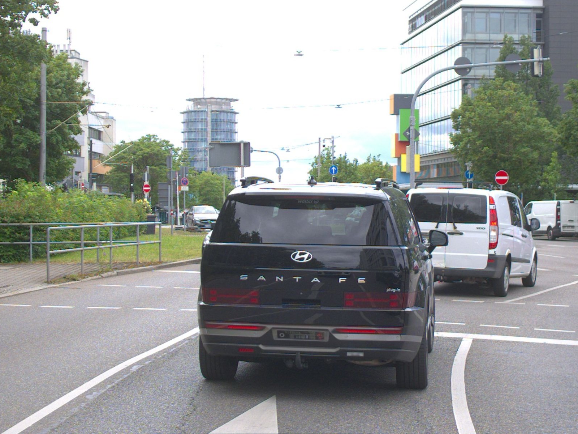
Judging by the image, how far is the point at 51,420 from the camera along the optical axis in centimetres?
865

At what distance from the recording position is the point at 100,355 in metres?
12.4

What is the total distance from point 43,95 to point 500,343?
5381 centimetres

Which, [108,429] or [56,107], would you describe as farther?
[56,107]

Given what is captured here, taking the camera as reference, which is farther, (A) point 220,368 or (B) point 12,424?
(A) point 220,368

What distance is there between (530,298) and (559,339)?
6.37 m

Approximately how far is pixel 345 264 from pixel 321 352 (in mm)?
679

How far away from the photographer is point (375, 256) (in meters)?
9.07

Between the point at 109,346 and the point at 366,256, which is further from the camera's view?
the point at 109,346

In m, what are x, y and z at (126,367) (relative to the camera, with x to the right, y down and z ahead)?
(-1.50, 1.38, 11.44)

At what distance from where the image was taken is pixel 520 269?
873 inches

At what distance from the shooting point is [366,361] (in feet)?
29.9

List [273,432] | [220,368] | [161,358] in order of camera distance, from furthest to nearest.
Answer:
1. [161,358]
2. [220,368]
3. [273,432]

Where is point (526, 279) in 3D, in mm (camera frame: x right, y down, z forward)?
(4500, 1162, 23455)

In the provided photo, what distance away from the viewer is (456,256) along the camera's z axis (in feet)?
69.2

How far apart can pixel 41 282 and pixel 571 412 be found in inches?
563

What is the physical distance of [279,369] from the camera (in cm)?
969

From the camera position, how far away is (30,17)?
48390 millimetres

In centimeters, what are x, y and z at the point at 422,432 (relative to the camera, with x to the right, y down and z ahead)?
(91, 146, 846)

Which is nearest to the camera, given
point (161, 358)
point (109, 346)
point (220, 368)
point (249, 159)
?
point (220, 368)

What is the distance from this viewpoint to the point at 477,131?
73872mm

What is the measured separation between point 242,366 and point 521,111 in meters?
66.6

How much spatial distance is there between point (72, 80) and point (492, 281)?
51.9 m
